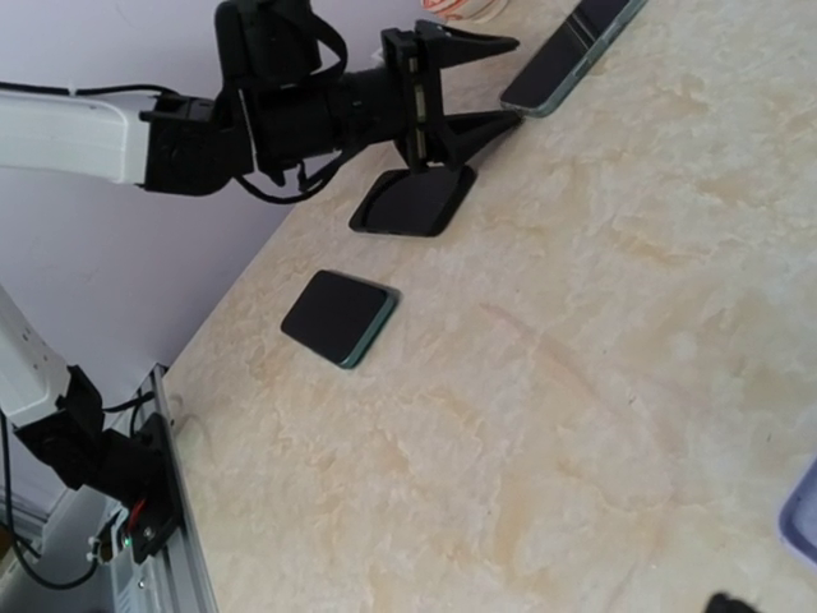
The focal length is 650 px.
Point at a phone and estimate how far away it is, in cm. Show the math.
Position in the image: (341, 312)
Edge pixels: (314, 352), (362, 279)
Apparent span = √((362 − 314)² + (352 − 279)²) = 87 px
Actual span ≈ 7.2 cm
Depth = focal length × actual span ÷ apparent span = 650 × 7.2 ÷ 87 = 53.8 cm
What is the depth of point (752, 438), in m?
0.257
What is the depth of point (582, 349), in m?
0.353
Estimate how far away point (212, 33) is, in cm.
70.5
